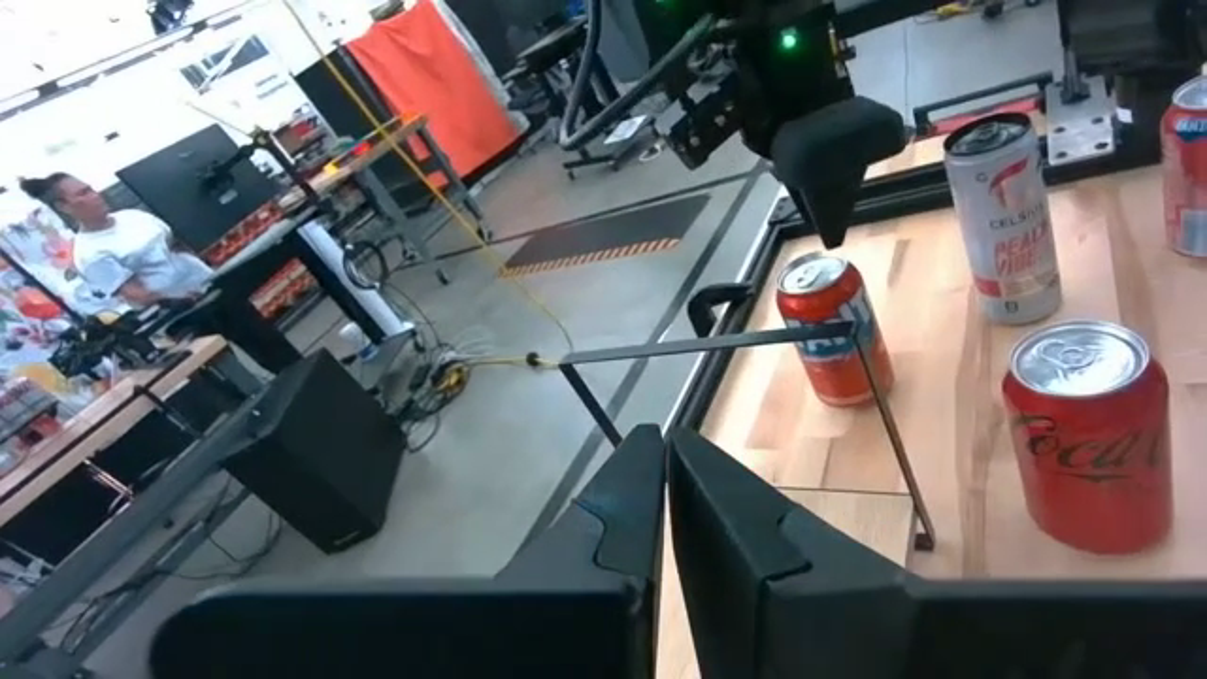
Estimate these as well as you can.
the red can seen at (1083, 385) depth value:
27.9cm
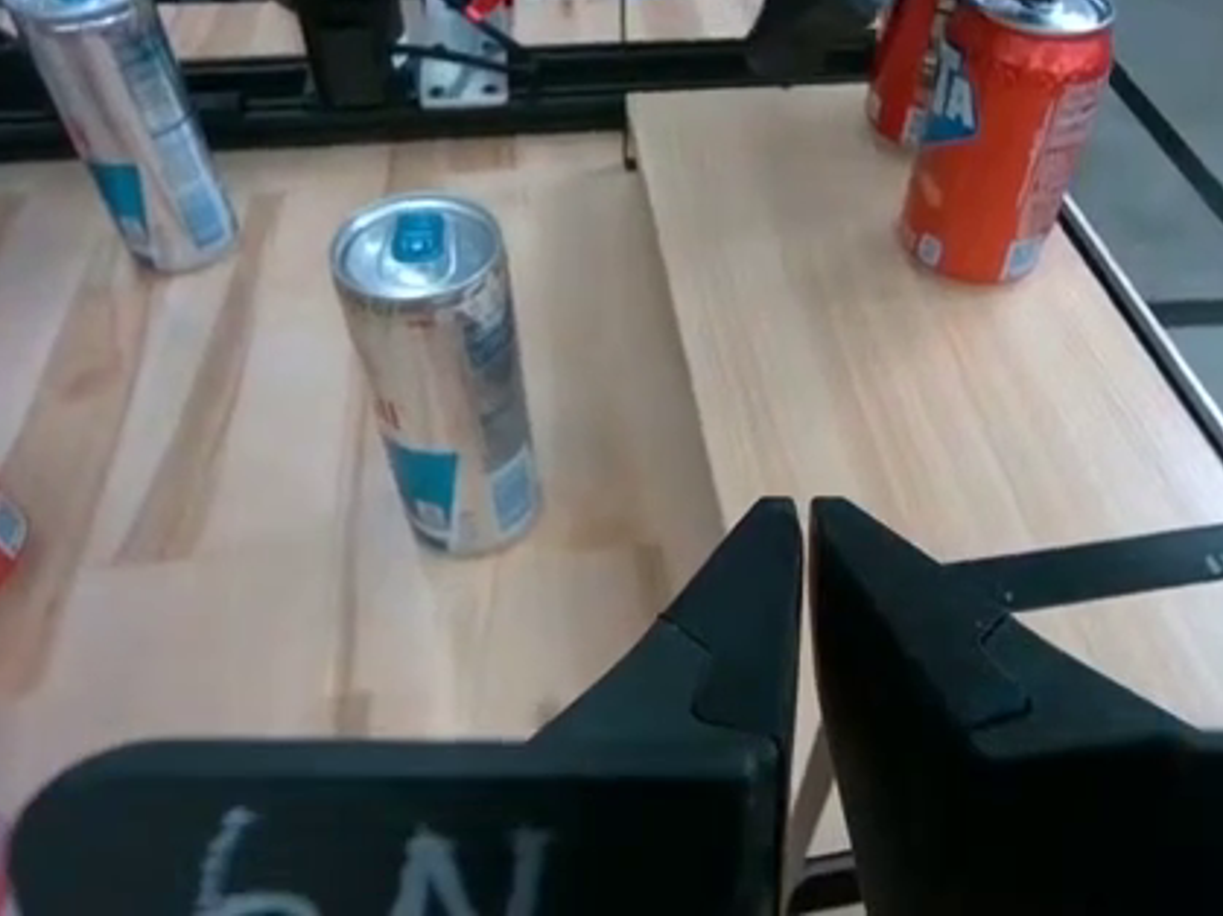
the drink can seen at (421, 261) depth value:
28.4cm
